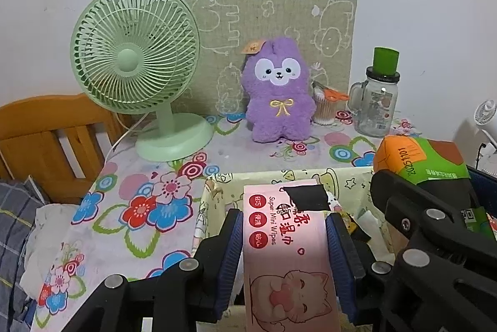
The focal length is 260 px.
Of the two sideways gaps around the green desk fan, is the gap to the left border the larger one?

no

If the purple plush rabbit were shoved sideways into the green desk fan, which side of the purple plush rabbit would take the hit, left or right, as the camera sees it?

left

If the two objects were slid sideways until they lined up along the camera's line of sight, which would be blocked from view, the purple plush rabbit or the green desk fan?

the purple plush rabbit

Would a student be correct in claiming the camera is closer to the purple plush rabbit than to the green desk fan?

no

